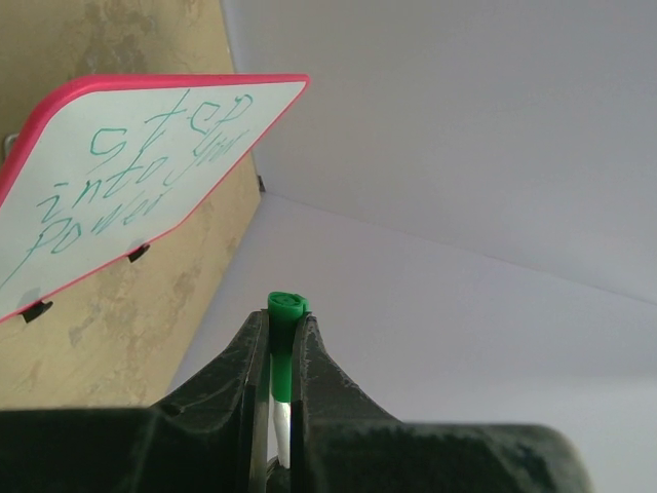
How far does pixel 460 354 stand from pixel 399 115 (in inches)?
18.77

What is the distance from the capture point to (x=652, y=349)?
0.882 meters

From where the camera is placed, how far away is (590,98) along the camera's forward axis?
575mm

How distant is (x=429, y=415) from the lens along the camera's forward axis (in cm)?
82.5

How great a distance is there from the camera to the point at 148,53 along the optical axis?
0.486 metres

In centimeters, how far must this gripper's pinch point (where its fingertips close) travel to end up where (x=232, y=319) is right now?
78.8

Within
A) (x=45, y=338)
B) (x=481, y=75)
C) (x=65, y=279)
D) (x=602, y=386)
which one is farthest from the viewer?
(x=602, y=386)

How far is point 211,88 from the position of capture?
29.9cm

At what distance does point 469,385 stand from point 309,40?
0.671 meters

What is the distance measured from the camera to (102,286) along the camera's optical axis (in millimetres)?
529

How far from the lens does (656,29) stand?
1.590ft

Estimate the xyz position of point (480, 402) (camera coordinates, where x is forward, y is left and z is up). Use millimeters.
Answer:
(836, -285, -292)

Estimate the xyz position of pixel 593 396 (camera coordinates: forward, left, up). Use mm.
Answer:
(840, -497, -282)

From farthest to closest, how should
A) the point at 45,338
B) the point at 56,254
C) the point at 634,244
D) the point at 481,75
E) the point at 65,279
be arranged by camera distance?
the point at 634,244 → the point at 481,75 → the point at 45,338 → the point at 65,279 → the point at 56,254

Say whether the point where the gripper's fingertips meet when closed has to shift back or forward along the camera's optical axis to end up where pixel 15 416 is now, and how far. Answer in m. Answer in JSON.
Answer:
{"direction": "back", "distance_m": 0.116}

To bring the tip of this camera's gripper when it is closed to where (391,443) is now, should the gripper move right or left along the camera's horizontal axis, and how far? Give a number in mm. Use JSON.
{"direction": "right", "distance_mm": 20}

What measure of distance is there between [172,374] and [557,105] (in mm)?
774

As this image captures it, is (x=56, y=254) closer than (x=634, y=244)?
Yes

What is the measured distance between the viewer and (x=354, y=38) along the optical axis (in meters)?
0.615

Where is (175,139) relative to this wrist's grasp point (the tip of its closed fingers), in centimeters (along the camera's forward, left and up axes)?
(17.7, 10.0, 10.6)

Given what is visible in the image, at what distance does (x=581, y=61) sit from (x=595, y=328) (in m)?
0.577

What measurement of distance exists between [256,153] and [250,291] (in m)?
0.292

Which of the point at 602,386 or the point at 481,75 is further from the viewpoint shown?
the point at 602,386

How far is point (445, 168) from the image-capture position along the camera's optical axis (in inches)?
30.53

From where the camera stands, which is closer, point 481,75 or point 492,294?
point 481,75

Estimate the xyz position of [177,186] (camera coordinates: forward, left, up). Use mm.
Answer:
(427, 149, 59)

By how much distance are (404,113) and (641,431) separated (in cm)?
71.0
